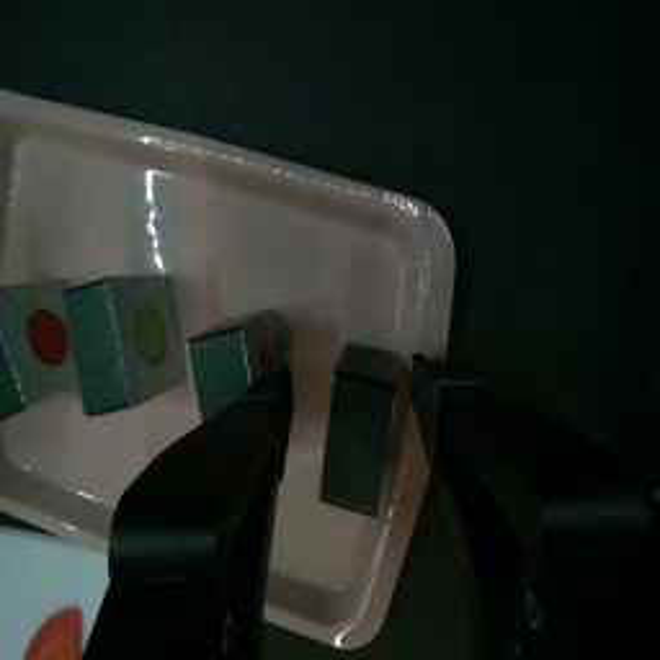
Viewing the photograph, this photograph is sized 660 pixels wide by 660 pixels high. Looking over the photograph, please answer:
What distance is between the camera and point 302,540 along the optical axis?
18.5 centimetres

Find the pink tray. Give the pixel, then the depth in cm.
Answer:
(259, 194), 17.1 cm

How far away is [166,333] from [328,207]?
0.264 feet

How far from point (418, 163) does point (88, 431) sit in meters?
0.185

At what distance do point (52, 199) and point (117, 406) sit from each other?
96 mm

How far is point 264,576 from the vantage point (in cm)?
10.5

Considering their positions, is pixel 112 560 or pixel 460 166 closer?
pixel 112 560

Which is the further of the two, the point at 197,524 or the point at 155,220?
the point at 155,220

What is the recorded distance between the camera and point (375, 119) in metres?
0.164

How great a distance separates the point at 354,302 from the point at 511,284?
2.49 inches

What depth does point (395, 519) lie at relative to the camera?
17.3cm

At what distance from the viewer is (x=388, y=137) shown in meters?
0.164

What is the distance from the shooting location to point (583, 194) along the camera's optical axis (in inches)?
6.04

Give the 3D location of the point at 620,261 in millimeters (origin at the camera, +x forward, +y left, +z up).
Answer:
(153, -110, 20)

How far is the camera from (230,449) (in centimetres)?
8.9

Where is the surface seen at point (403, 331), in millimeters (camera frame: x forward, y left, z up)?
(164, -29, 0)

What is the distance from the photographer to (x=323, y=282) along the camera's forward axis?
17.0cm
